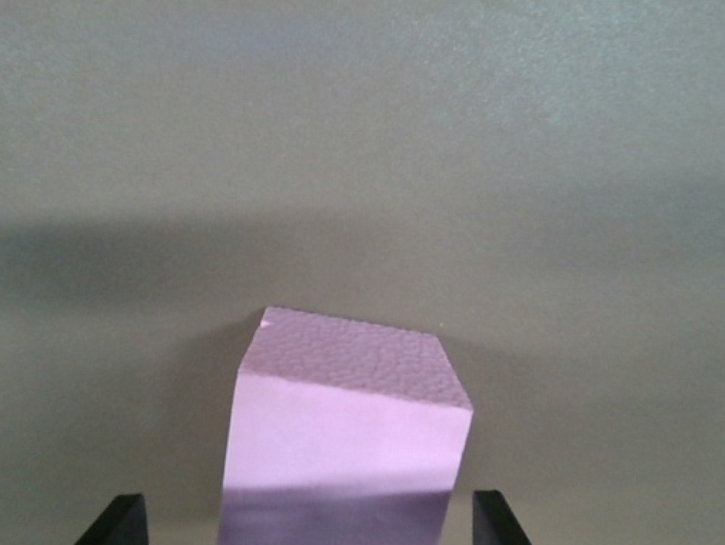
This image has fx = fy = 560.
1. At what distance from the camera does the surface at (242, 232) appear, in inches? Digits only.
7.0
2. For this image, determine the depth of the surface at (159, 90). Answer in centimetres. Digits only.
16.8
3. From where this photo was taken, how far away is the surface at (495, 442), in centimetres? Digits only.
19.7
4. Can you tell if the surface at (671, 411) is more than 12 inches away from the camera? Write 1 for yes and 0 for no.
0
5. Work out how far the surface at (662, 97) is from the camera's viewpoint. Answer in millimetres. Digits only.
174
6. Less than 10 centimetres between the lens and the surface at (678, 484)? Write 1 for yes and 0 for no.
0
